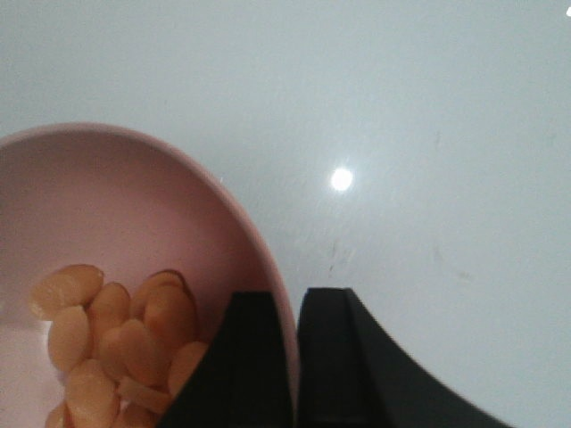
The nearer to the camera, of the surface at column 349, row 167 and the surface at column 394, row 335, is the surface at column 394, row 335.
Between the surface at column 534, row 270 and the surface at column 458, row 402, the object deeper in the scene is the surface at column 534, row 270.
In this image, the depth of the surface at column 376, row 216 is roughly 32 centimeters.
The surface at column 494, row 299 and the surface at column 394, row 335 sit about 7 centimeters from each other.
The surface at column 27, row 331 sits 15 centimeters from the camera.
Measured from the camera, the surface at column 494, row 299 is 30 centimeters away.
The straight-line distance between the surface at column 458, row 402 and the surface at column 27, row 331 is 14 centimeters.
